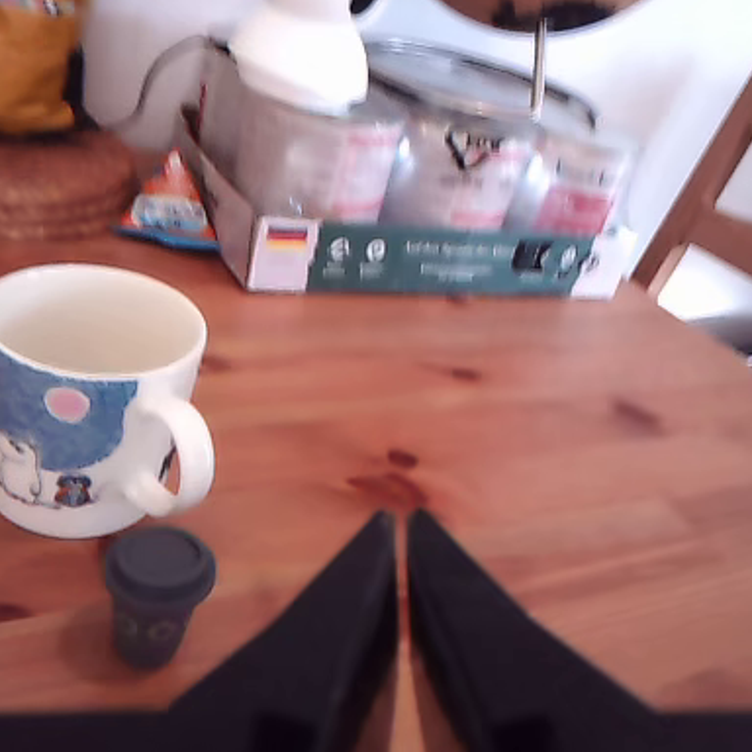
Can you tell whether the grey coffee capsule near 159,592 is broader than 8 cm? No
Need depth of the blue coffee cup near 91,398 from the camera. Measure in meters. In camera coordinates, the blue coffee cup near 91,398 has a depth of 0.305 m.
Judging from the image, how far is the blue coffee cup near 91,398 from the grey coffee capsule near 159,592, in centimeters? The distance from the blue coffee cup near 91,398 to the grey coffee capsule near 159,592 is 7.1 cm.
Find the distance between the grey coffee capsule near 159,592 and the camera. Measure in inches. The distance from the camera to the grey coffee capsule near 159,592 is 11.1 in.
